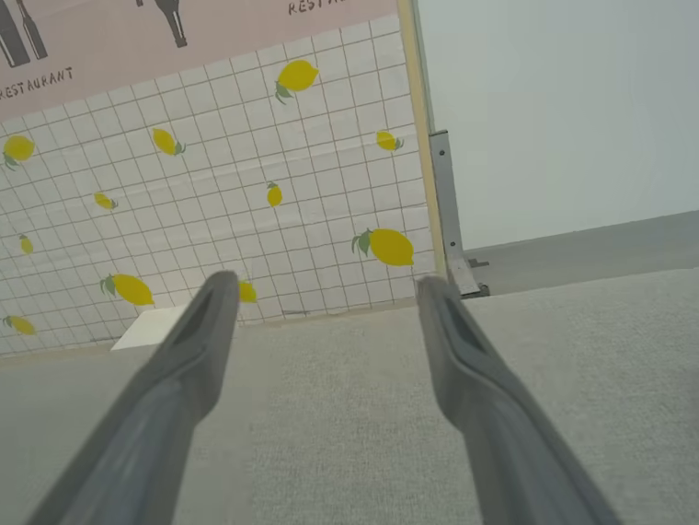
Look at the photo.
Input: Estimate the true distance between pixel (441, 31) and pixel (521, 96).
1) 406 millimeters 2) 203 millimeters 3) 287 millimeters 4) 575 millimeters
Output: 2)
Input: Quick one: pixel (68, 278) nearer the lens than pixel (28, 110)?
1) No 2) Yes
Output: 1)
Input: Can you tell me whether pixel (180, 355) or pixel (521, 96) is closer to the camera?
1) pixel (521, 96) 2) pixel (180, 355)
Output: 2)
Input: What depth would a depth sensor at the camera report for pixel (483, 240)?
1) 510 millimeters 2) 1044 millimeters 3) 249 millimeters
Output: 2)
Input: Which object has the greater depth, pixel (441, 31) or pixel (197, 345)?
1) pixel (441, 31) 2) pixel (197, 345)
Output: 1)
